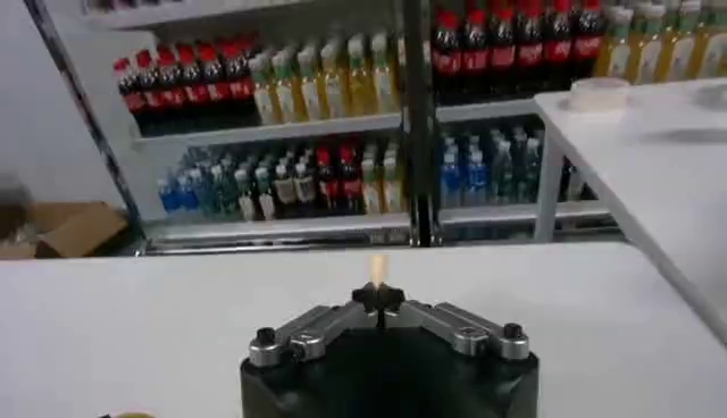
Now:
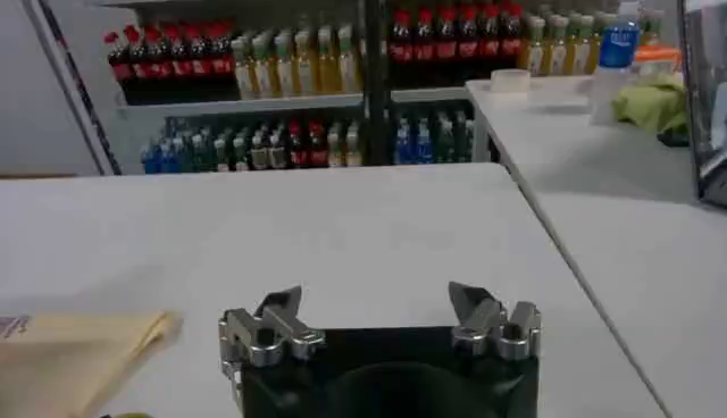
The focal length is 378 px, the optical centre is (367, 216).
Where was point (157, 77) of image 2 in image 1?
[170, 106]
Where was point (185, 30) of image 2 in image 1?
[200, 51]
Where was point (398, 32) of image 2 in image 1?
[442, 38]
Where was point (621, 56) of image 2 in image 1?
out of view
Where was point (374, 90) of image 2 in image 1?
[415, 108]
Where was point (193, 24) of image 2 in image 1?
[210, 44]
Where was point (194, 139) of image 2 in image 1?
[214, 170]
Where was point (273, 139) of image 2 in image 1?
[299, 168]
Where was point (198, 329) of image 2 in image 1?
out of view
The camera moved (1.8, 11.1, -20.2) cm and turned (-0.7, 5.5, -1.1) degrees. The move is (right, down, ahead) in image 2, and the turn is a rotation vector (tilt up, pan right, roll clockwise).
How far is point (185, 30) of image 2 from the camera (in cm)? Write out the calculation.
In image 1: (200, 51)
Lens distortion: small
With the camera's turn undone = (200, 51) rotated by (0.7, -5.5, 1.1) degrees = (157, 33)
Shift in x = 157 − 185 = -28 px
Pixels from centre = 157 − 367 = -210 px
Depth = (focal length × move right − pixels from centre × move ahead) / shift = (378 × 1.8 − (-210) × (-20.2)) / (-28) = (680.4 − 4242) / (-28) = -3561.6 / (-28) = 127.2 cm
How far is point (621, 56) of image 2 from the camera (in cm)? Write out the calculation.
In image 1: out of view, so can't triangulate
Depth ≈ 73.2 cm
